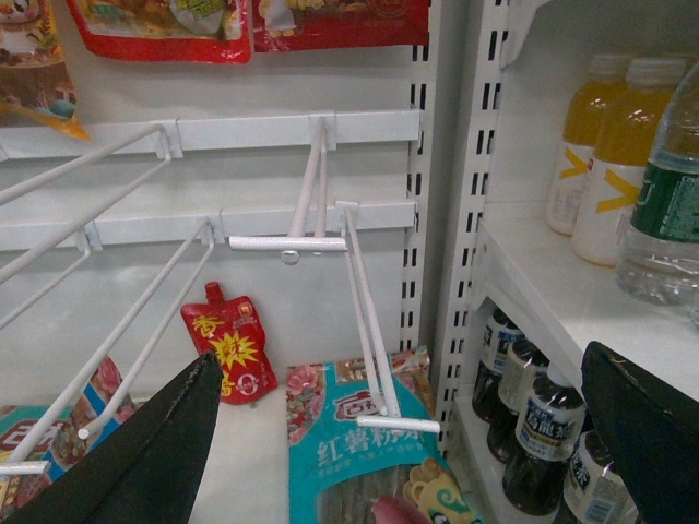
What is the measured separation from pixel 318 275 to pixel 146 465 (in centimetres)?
48.9

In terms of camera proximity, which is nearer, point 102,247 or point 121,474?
point 121,474

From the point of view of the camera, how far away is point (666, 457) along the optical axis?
77mm

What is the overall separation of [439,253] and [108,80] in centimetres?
42.2

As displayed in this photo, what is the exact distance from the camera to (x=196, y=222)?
46.5 cm

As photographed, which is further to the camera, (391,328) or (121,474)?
(391,328)

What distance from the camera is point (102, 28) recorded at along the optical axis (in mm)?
358

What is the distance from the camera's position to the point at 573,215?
1.565 feet

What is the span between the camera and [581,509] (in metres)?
0.397

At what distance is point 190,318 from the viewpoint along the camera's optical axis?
551mm

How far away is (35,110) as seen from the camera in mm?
367

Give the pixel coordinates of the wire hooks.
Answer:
(360, 317)

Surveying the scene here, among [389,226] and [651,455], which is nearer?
[651,455]

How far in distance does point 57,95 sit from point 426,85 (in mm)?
343

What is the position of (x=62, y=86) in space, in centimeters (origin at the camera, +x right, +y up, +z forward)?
(-25.1, 16.0, 36.4)

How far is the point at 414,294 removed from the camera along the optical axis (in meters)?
0.607

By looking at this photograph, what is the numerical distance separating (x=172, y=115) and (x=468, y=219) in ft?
1.153

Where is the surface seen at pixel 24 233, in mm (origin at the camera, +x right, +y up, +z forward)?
(-352, 45, 453)
